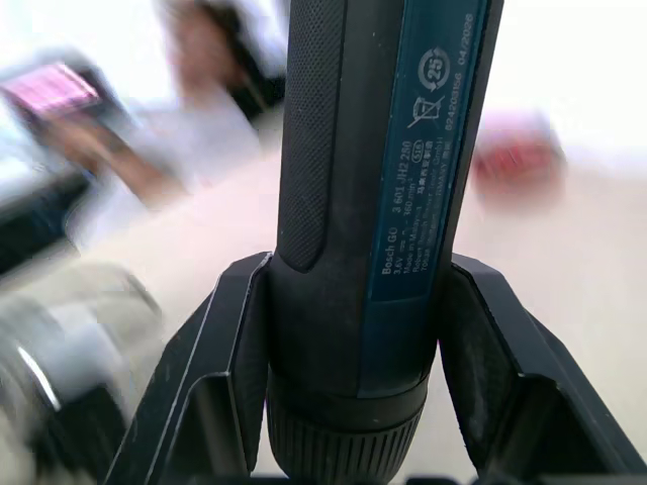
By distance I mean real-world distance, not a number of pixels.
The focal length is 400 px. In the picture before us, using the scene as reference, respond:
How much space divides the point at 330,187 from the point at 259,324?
0.029m

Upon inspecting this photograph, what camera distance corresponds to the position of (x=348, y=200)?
0.063 meters

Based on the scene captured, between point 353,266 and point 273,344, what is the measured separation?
1.06 inches

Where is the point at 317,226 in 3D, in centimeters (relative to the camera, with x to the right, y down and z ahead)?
(-0.1, -0.2, 6.7)

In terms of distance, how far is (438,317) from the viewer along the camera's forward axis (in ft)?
0.258

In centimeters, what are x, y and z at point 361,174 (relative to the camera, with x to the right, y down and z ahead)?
(0.5, -1.0, 6.2)

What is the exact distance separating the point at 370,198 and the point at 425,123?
1.4cm

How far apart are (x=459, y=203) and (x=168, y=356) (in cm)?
5.4

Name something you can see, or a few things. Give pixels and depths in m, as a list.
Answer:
- electric screwdriver (374,201): 0.063 m

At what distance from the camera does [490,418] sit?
63mm

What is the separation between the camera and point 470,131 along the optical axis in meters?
0.064

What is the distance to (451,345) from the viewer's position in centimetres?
7.8

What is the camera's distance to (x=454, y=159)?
64 millimetres

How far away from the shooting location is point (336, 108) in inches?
2.38

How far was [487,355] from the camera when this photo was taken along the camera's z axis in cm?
6.4
